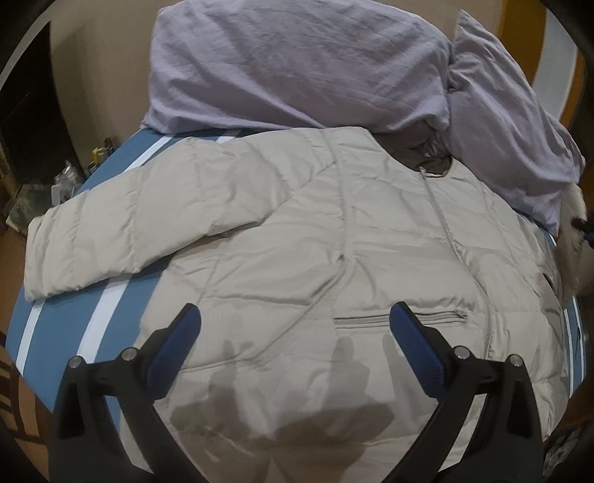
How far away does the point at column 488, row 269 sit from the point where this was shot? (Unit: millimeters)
205 mm
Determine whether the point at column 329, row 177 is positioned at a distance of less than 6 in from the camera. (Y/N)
N
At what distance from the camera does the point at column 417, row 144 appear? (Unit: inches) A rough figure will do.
16 in
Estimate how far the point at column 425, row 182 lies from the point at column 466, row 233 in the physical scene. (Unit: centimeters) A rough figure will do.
12 cm
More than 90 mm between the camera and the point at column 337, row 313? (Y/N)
Y
